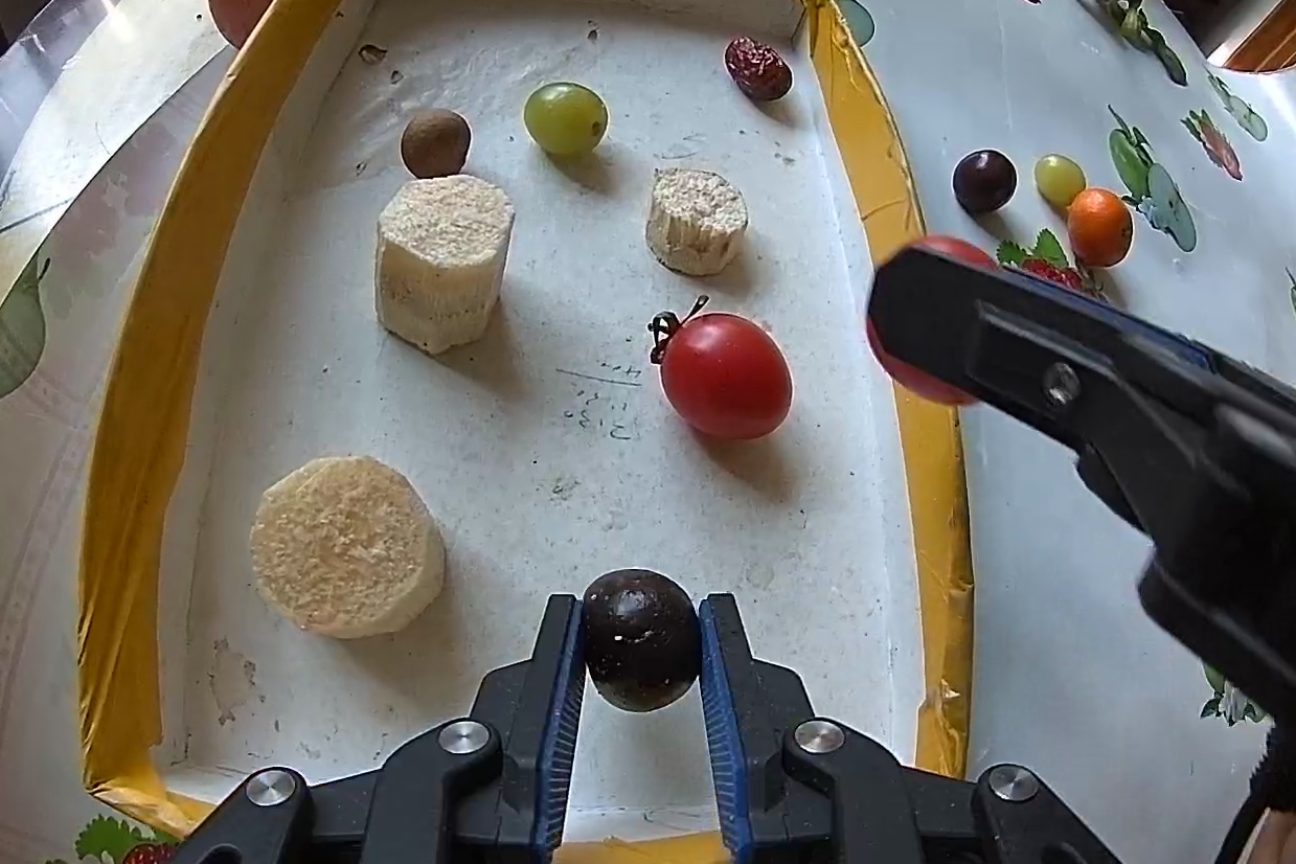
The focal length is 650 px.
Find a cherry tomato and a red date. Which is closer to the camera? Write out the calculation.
Cherry tomato: at (729, 378), depth ≈ 14.8 cm
Red date: at (757, 68), depth ≈ 20.3 cm
Compare the depths: 14.8 < 20.3
Closer: cherry tomato
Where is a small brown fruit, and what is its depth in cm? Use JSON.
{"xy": [435, 142], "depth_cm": 16.5}
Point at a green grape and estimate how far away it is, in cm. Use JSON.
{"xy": [565, 119], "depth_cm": 17.7}
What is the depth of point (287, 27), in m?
0.141
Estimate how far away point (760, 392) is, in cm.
15.1
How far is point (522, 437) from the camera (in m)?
0.160
